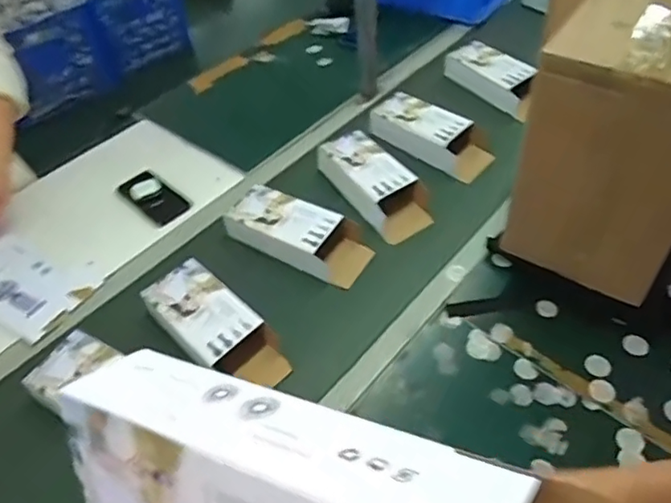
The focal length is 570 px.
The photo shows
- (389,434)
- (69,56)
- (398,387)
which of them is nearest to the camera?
(389,434)

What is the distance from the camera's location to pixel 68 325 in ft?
2.927

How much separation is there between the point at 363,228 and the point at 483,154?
0.997 ft

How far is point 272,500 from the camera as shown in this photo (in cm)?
21.1

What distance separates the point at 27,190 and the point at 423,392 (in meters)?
0.830

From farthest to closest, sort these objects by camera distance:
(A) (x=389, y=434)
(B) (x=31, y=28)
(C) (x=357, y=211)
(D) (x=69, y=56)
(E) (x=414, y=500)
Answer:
(D) (x=69, y=56)
(B) (x=31, y=28)
(C) (x=357, y=211)
(A) (x=389, y=434)
(E) (x=414, y=500)

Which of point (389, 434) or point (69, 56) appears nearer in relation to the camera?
point (389, 434)

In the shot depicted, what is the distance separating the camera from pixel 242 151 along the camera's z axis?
145.0 centimetres

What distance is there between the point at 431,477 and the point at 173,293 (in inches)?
28.98

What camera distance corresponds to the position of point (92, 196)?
1.107 m

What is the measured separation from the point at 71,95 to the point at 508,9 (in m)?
2.010

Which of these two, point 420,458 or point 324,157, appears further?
point 324,157

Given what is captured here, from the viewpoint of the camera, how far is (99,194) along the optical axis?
1109 millimetres

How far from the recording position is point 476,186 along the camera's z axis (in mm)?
1106

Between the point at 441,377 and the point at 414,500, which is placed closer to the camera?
the point at 414,500

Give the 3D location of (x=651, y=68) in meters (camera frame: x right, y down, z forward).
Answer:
(0.337, -0.195, 0.590)

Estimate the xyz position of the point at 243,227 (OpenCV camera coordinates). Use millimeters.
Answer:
(-153, -40, 964)

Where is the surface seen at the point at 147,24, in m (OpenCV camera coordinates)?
(-0.813, -0.985, 2.516)

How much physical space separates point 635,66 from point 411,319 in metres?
0.458

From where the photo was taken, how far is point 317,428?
0.781ft

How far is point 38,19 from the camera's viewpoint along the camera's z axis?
2.135 metres

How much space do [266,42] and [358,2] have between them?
1.591 ft

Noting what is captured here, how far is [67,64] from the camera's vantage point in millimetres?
2435
